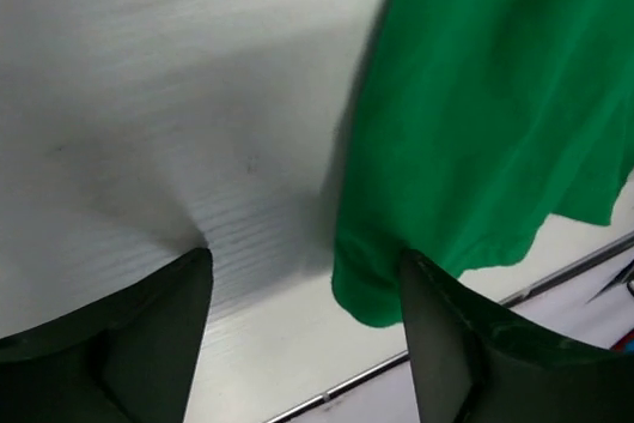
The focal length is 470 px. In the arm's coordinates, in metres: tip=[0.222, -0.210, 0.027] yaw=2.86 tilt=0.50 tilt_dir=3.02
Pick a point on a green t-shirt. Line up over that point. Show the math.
Green t-shirt: at (540, 40)
Where the gripper would land: (284, 229)
Error right in the picture ~ 0.072 m
Error up in the picture ~ 0.059 m
Picture right, in the arm's axes = (cos(yaw), sin(yaw)) = (cos(2.86), sin(2.86)) = (-0.961, 0.278)
Picture up, in the arm's axes = (-sin(yaw), cos(yaw)) = (-0.278, -0.961)
Move = error right * picture right + error up * picture up = 0.072 * (-0.961, 0.278) + 0.059 * (-0.278, -0.961) = (-0.086, -0.037) m
Goal = tip + move = (0.222, -0.210) + (-0.086, -0.037) = (0.136, -0.247) m
Distance to move = sqrt((-0.086)**2 + (-0.037)**2) = 0.094 m
Lined up to begin with (within 0.02 m)? 0.094 >= 0.02, so no
